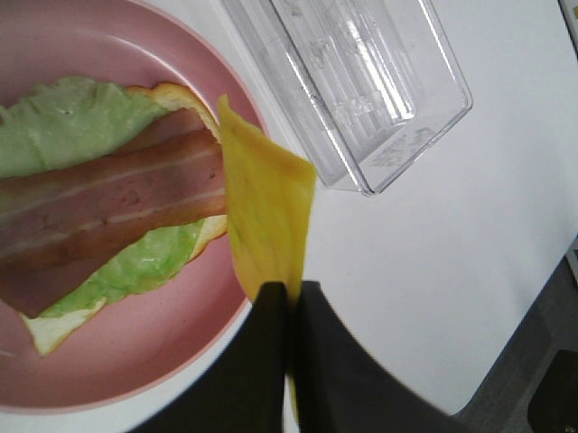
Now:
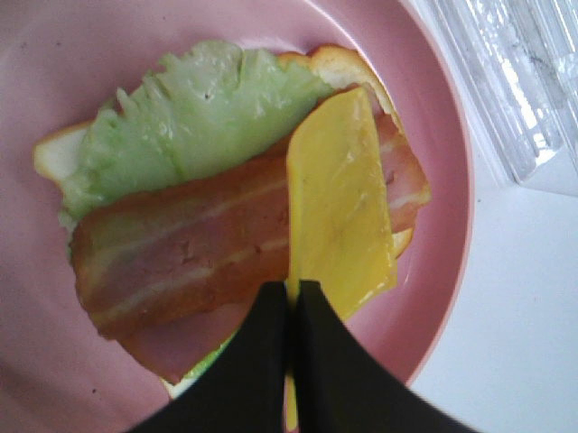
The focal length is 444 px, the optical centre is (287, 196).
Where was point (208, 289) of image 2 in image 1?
[63, 249]
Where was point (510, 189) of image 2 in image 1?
[324, 196]
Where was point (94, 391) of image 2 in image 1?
out of view
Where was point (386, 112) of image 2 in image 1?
[208, 127]
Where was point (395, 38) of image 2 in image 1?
[217, 81]
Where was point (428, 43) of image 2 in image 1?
[238, 85]
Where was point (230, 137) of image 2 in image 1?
[85, 141]
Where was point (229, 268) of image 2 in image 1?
[81, 234]
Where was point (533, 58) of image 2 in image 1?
[313, 98]
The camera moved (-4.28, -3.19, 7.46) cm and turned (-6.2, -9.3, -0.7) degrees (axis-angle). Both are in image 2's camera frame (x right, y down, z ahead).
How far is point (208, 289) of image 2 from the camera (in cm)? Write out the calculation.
In image 1: (63, 249)
Lens distortion: small
Corrected for the turn = (63, 249) rotated by (6.2, 9.3, 0.7) degrees = (148, 197)
Disparity in y = 197 - 289 = -92 px
Pixels from centre = 197 - 196 = 1 px
Depth = (focal length * move down - pixels from centre * move ahead) / disparity = (444 * (-3.19) - 1 * 7.46) / (-92) = (-1416.36 - 7.46) / (-92) = -1423.82 / (-92) = 15.5 cm
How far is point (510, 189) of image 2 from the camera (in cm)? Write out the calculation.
In image 1: (324, 196)
Lens distortion: small
Corrected for the turn = (324, 196) rotated by (6.2, 9.3, 0.7) degrees = (399, 148)
Disparity in x = 399 - 510 = -111 px
Pixels from centre = 399 - 287 = 112 px
Depth = (focal length * move right - pixels from centre * move ahead) / disparity = (444 * (-4.28) - 112 * 7.46) / (-111) = (-1900.32 - 835.52) / (-111) = -2735.84 / (-111) = 24.6 cm
